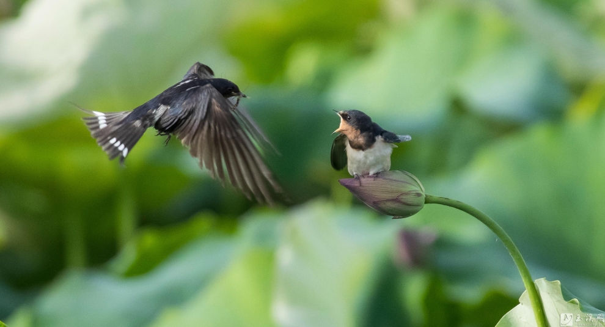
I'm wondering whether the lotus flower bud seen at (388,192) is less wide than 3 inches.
Yes

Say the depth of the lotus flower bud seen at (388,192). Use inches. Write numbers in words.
Thirty-six inches

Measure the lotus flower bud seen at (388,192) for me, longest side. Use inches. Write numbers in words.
Three inches

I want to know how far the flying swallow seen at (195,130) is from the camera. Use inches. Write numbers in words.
Thirty-six inches

